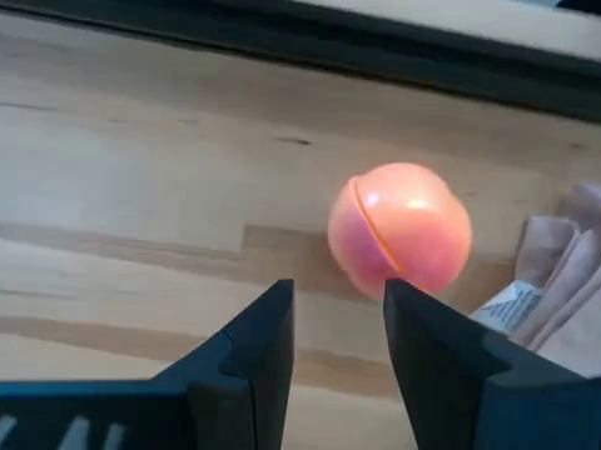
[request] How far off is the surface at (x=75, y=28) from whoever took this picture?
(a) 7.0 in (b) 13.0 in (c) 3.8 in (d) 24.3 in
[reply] a
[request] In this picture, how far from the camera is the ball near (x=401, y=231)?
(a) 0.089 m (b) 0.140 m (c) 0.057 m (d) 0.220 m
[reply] b
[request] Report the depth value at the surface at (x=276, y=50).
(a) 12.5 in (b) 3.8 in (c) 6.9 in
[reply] c
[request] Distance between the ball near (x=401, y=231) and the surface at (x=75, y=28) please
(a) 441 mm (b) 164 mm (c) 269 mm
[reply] b
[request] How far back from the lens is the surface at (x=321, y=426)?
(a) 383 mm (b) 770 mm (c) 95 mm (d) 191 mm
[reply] d
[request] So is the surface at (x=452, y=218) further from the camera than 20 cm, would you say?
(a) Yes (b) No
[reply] b
